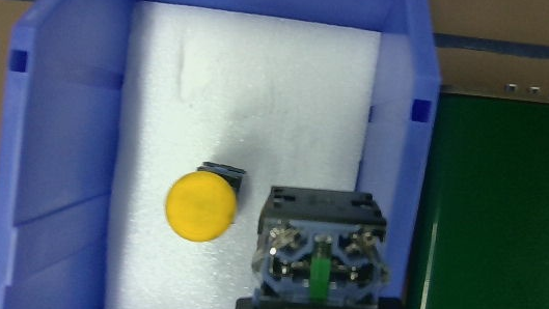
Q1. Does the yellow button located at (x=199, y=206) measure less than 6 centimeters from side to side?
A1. Yes

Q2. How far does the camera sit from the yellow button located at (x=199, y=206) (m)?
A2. Roughly 0.256 meters

